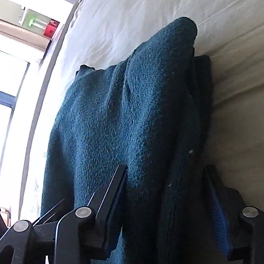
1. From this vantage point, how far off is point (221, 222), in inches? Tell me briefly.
The z-distance from the camera to point (221, 222) is 2.9 inches.
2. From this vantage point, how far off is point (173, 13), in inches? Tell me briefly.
The z-distance from the camera to point (173, 13) is 7.9 inches.
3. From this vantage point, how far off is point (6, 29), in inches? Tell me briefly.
The z-distance from the camera to point (6, 29) is 88.2 inches.
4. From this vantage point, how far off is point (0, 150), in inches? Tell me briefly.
The z-distance from the camera to point (0, 150) is 92.2 inches.
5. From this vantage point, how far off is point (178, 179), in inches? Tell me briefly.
The z-distance from the camera to point (178, 179) is 4.0 inches.
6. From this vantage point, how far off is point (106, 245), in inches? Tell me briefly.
The z-distance from the camera to point (106, 245) is 2.8 inches.
